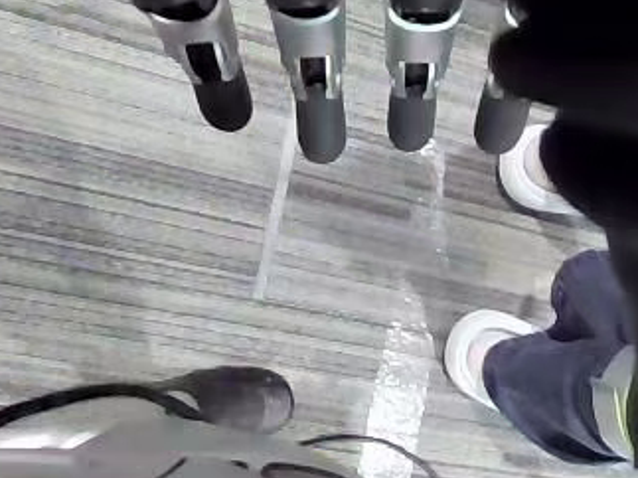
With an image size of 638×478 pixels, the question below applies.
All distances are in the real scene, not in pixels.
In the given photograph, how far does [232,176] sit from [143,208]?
9.6 centimetres

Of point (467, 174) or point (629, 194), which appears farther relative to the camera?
point (467, 174)

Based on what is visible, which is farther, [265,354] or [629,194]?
[265,354]

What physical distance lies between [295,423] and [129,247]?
0.261 metres

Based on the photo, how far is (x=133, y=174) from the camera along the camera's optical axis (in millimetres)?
655

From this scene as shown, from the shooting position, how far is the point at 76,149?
646 millimetres

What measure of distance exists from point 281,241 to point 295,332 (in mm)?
103

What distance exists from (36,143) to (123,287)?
16.8 centimetres

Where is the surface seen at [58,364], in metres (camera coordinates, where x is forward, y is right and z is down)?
(0.646, -0.259, 0.125)

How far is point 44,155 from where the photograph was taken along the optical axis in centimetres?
64.2

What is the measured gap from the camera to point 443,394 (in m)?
0.708

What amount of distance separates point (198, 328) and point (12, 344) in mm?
174

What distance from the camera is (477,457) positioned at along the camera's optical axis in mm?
708

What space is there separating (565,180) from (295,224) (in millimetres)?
605

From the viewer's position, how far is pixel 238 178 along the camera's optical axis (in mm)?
671

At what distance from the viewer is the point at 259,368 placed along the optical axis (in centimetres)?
67.7

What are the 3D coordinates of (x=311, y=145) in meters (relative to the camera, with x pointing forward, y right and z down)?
(0.200, -0.003, -0.031)

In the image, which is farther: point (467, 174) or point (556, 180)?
point (467, 174)

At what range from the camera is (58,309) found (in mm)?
646

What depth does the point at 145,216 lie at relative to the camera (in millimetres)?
657

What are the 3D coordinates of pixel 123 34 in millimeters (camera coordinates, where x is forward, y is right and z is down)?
(653, -203, -215)
